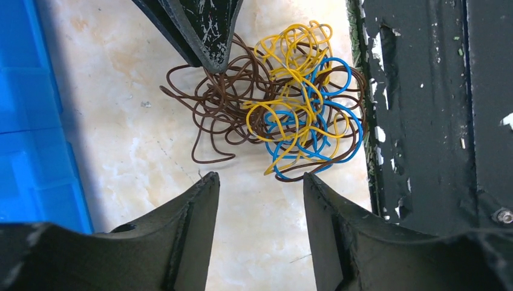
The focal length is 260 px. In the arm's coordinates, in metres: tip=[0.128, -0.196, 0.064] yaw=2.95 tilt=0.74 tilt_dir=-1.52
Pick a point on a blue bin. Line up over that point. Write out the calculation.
Blue bin: pixel (42, 193)
Going straight down, the gripper lands at: (274, 161)
Offset right in the image: about -0.157 m
Offset up in the image: about -0.019 m
Image right, in the arm's axes = (cos(yaw), sin(yaw)) = (cos(2.95), sin(2.95)) = (-0.982, 0.190)
Image up, in the arm's axes = (-sin(yaw), cos(yaw)) = (-0.190, -0.982)
Move = offset right * image right + offset up * image up = -0.157 * (-0.982, 0.190) + (-0.019) * (-0.190, -0.982) = (0.158, -0.011) m
Goal = tip + move = (0.128, -0.196) + (0.158, -0.011) = (0.286, -0.207) m
Length of the move = sqrt(0.158^2 + (-0.011)^2) = 0.158 m
Lined up to begin with (within 0.02 m)? 0.158 >= 0.02, so no
